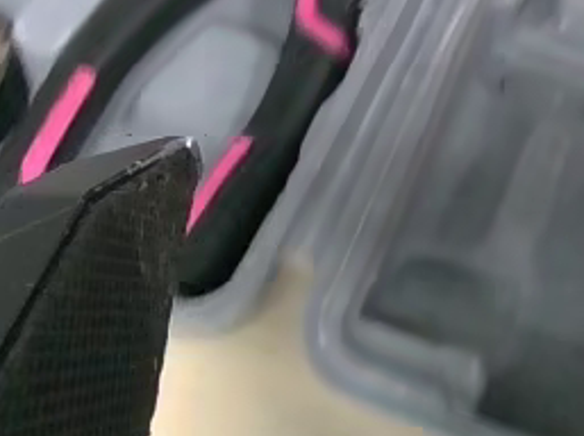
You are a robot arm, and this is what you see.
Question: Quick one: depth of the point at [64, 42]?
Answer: 8.0 inches

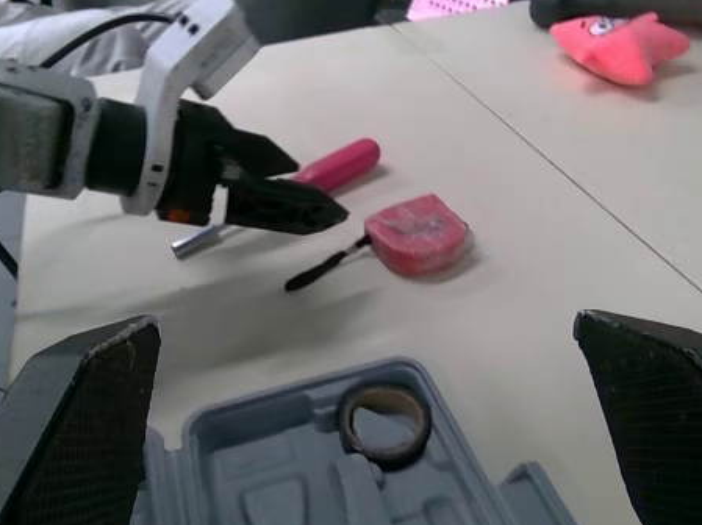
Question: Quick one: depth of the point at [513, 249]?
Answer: 15.7 inches

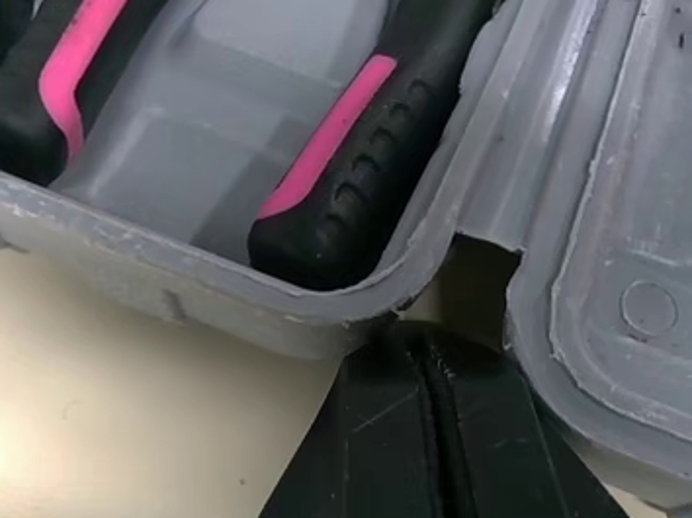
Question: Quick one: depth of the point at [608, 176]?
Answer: 3.7 inches

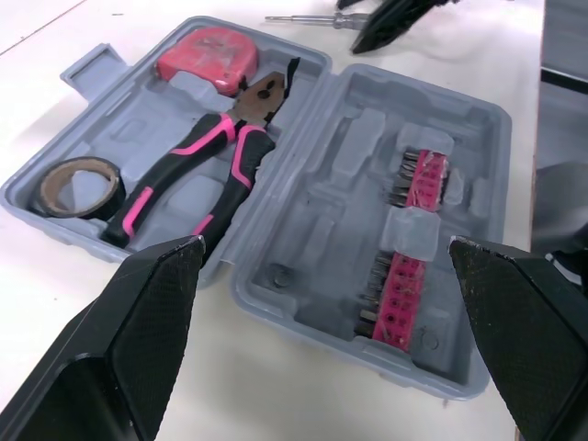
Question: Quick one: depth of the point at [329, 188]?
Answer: 8.4 inches

